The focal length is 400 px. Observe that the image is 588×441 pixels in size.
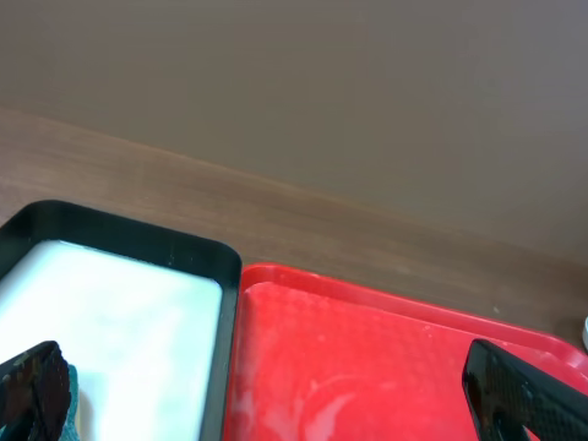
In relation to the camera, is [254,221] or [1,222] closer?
[1,222]

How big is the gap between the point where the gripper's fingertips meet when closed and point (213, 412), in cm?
17.4

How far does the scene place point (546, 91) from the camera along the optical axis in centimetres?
58.6

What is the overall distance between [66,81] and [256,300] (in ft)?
1.40

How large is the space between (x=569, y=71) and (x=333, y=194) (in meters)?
0.36

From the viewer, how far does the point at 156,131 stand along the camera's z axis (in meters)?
0.58

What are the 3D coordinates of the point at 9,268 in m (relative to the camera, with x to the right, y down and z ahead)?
(-0.224, 0.038, 0.296)

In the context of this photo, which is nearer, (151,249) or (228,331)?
(228,331)

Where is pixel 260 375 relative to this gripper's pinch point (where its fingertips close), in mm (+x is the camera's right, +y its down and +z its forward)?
(-18, 83, 205)

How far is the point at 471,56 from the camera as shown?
55.6cm

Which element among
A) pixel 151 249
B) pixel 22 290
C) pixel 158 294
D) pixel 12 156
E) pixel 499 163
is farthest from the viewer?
pixel 499 163

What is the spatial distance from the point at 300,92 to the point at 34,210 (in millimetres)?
377

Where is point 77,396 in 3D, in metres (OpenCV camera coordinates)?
(-0.132, 0.107, 0.232)

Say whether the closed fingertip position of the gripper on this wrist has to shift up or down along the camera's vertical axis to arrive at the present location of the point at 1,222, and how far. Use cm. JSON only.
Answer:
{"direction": "up", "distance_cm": 3.2}

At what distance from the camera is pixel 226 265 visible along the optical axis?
358 mm

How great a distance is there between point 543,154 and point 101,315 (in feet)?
2.15

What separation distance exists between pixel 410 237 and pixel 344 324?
27.1cm

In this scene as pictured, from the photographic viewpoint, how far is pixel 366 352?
0.36 m

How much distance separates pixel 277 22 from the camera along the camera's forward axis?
1.701 feet

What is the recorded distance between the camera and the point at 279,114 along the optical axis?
0.58 metres

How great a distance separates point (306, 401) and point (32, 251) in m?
0.26

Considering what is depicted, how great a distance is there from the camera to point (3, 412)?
0.228 feet

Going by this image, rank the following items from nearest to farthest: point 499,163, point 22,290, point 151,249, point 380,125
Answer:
point 22,290 → point 151,249 → point 380,125 → point 499,163

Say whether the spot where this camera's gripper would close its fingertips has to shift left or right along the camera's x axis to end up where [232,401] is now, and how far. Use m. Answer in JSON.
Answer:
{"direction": "left", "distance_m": 0.036}

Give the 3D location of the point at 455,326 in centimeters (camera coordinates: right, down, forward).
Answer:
(17.1, 11.3, 43.6)

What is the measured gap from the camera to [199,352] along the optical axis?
0.30 m

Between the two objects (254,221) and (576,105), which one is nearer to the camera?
(254,221)
